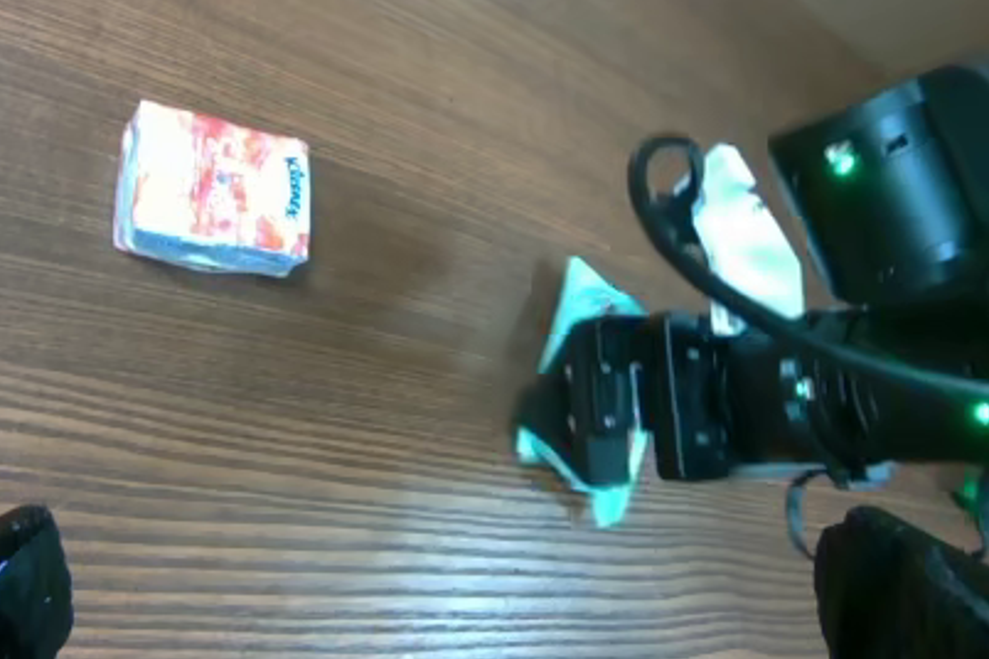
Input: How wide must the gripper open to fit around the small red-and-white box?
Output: I'd estimate 7.3 cm.
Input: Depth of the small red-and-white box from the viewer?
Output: That's 30.5 cm.
